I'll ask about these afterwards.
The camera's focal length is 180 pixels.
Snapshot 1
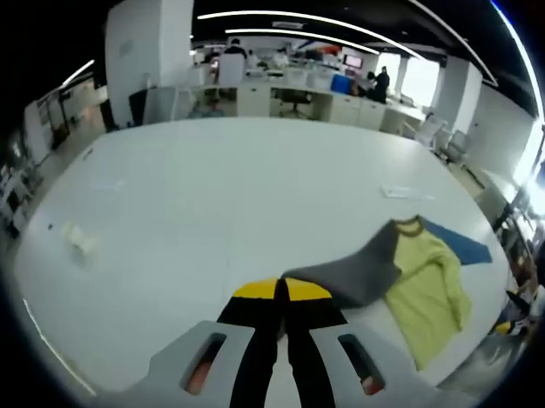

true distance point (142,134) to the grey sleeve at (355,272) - 110.6 cm
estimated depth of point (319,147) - 69.3 cm
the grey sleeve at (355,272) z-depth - 30.7 cm
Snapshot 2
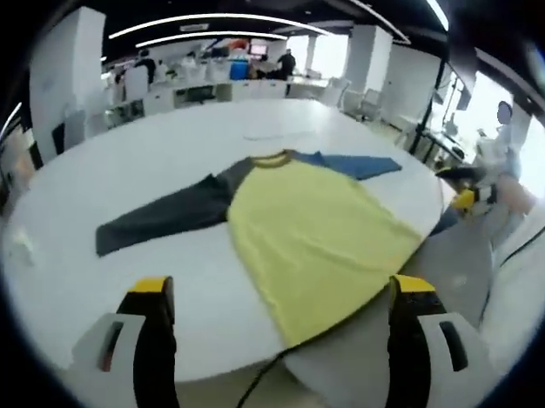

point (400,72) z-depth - 303.3 cm
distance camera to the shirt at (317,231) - 33.6 cm
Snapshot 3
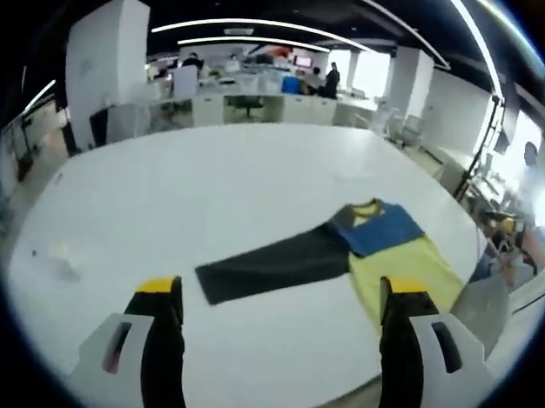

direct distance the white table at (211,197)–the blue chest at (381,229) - 49.2 cm
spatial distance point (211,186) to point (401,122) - 399.3 cm
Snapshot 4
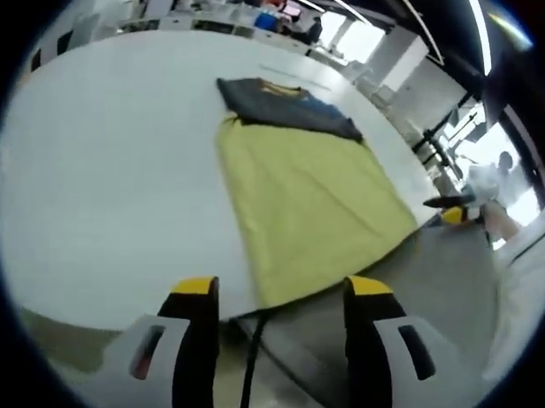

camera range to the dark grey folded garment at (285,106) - 33.1 cm
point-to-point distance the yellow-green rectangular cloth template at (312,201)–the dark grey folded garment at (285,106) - 21.9 cm
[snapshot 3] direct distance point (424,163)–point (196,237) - 469.1 cm
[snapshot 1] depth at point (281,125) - 83.2 cm
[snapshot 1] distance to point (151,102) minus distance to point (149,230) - 58.3 cm
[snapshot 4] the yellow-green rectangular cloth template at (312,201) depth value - 22.5 cm
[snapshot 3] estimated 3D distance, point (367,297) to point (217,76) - 563.0 cm
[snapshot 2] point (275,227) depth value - 33.8 cm
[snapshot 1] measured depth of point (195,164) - 56.2 cm
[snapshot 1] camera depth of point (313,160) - 61.3 cm
